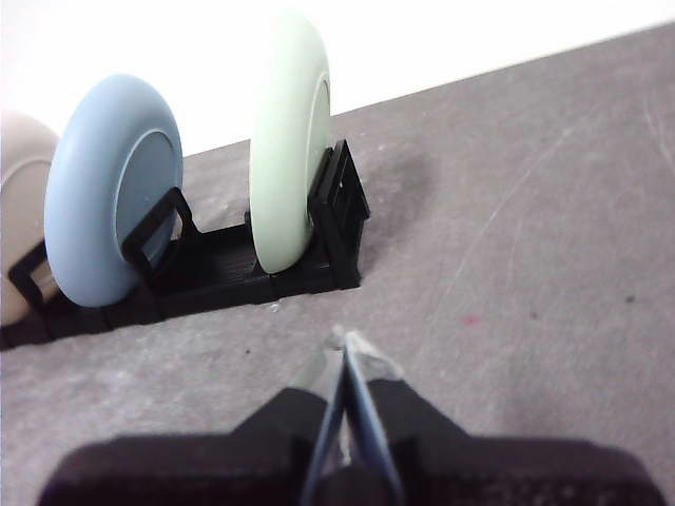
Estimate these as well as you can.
Prompt: What's the depth to the pale green plate at 288,149? (Unit: cm)
Response: 29.1 centimeters

Prompt: How far would my fingertips travel in a straight line to get to the yellow plate at 19,211? (Unit: cm)
Response: 41.1 centimeters

Prompt: do i go right to grab the pale green plate at 288,149?
Response: nope

Prompt: fingertips to the blue plate at 111,189, forward component along the approach axis only? (Unit: cm)
Response: 22.5 centimeters

Prompt: how much distance between gripper fingers and the black plate rack at 227,263
(Unit: cm)
Response: 34.6 centimeters

Prompt: left or right of the gripper, the blue plate at 111,189?
Response: left

